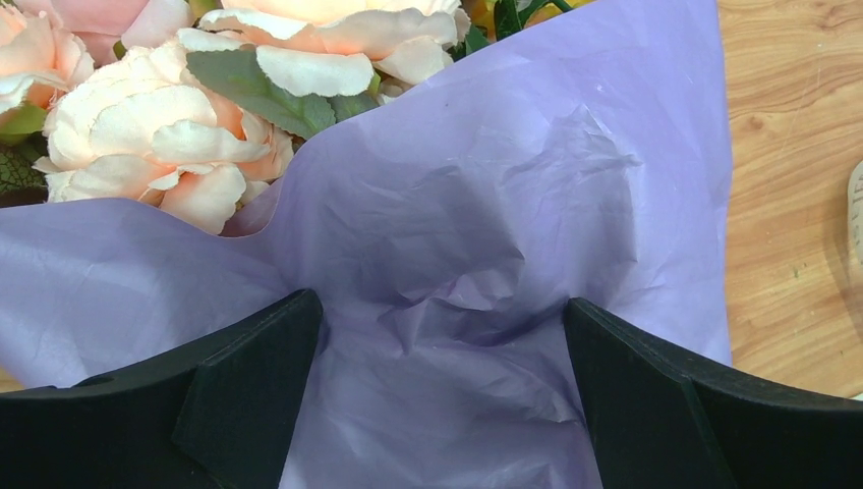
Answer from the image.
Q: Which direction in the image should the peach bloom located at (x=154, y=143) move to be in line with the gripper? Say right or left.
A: right
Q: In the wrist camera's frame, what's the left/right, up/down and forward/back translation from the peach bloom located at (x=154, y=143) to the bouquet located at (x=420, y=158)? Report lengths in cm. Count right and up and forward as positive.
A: 6.7, -0.3, 0.3
